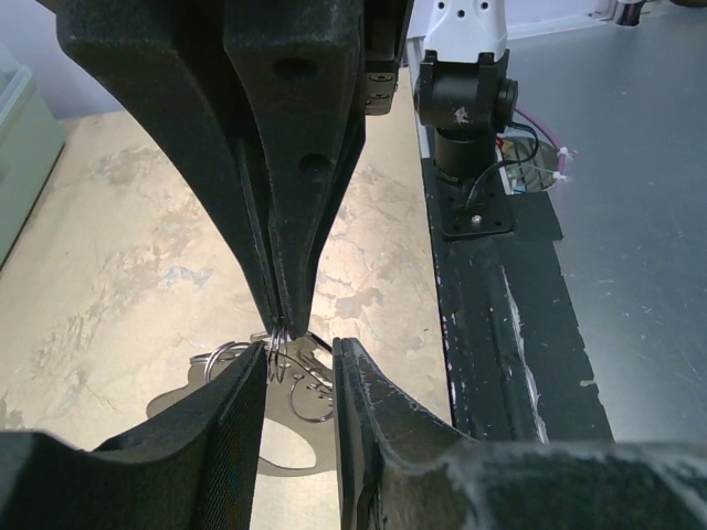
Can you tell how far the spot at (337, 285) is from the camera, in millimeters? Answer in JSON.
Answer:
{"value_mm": 479}
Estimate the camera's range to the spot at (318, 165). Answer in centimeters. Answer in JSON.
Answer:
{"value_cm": 11.0}
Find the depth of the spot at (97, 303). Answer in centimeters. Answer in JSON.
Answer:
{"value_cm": 51.0}
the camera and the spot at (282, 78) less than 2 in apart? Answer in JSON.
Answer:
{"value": false}
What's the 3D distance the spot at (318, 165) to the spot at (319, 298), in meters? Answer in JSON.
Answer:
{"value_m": 0.366}
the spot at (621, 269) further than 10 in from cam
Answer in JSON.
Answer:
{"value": true}
